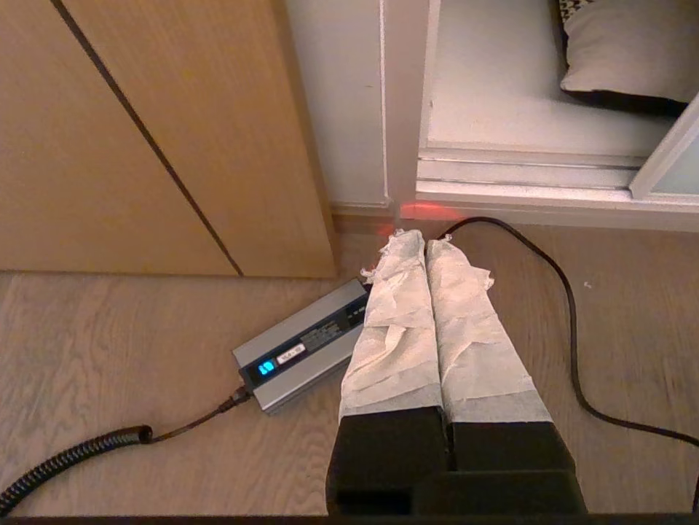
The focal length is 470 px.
Point (3,144) or point (547,29), farther from camera? -> point (547,29)
please estimate depth for point (140,60)
[cm] -> 40.7 centimetres
What distance is there between point (140,60) and point (3,144) (cm)? -> 22.4 centimetres
Tell me how far into the scene point (208,495) sits, measured from the camera. [cm] -> 66.6 centimetres
Need to know if point (241,217) is further from the camera than point (14,73). Reply YES or NO. -> YES
I want to know how far point (673,440) is from the camera. [cm] -> 65.3 centimetres
